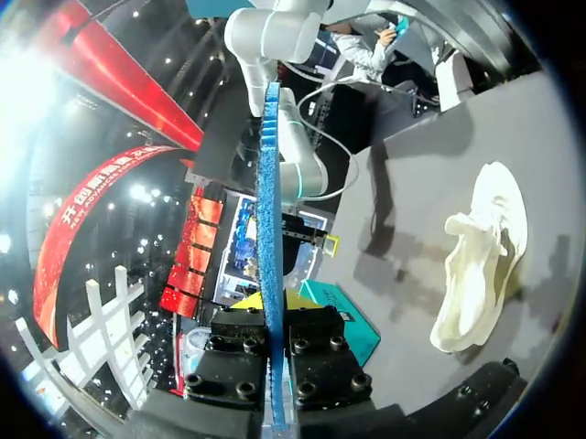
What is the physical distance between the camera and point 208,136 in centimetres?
231.1

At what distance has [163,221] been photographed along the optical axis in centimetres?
511.7

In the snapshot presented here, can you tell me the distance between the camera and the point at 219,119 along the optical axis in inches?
92.53

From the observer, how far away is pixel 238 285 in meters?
5.995

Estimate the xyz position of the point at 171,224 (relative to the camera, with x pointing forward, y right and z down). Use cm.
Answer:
(558.3, -377.8, 18.3)

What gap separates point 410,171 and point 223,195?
5989 mm

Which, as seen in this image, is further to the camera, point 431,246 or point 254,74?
point 254,74

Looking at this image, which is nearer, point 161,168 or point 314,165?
point 314,165

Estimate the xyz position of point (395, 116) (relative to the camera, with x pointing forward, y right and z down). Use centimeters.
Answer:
(167.8, 119.8, -113.2)

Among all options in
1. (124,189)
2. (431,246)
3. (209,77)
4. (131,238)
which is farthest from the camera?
(209,77)

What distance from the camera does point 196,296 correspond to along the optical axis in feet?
18.691

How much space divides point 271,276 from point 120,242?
18.122ft

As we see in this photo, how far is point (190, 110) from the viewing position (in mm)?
4408

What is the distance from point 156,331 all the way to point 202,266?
3.525 meters

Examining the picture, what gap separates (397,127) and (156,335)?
28.533 ft

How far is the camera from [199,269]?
18.858 feet

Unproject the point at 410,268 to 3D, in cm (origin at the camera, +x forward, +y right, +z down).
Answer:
(37.6, 29.0, 11.6)

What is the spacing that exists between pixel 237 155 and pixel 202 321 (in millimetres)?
5977

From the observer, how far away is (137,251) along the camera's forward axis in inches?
168.31

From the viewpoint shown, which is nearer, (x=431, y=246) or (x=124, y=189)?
(x=431, y=246)

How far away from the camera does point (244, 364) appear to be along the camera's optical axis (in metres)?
0.055

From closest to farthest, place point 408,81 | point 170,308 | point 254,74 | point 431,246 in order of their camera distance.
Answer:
1. point 431,246
2. point 254,74
3. point 408,81
4. point 170,308

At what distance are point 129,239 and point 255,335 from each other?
222.95 inches
